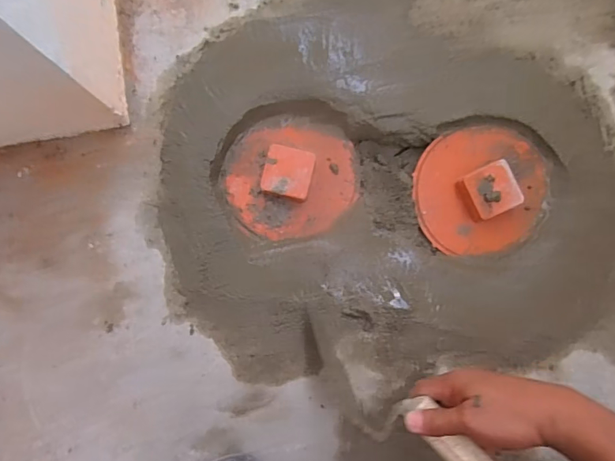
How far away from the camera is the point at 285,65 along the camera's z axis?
0.545 m

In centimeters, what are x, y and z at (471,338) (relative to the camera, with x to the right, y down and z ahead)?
(19.1, 12.6, 51.9)

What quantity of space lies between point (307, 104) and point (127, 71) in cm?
21.8

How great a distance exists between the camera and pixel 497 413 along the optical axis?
1.208 ft

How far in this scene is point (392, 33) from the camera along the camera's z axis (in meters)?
0.550

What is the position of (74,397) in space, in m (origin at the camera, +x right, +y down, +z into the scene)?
(-0.268, 0.193, 0.510)

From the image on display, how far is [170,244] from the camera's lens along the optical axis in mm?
522

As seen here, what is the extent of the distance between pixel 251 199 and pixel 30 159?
26.5cm

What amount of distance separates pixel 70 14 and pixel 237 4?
0.674ft

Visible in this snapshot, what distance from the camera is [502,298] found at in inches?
20.76

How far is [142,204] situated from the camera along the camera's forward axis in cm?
52.6

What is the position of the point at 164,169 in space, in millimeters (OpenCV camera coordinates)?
(-169, -72, 529)

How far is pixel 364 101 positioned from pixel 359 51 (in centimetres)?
6.2

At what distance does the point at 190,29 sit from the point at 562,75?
17.99 inches

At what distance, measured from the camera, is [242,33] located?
547 millimetres

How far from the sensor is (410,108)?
1.770 feet

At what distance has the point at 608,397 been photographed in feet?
1.727

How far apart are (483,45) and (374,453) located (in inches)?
19.95
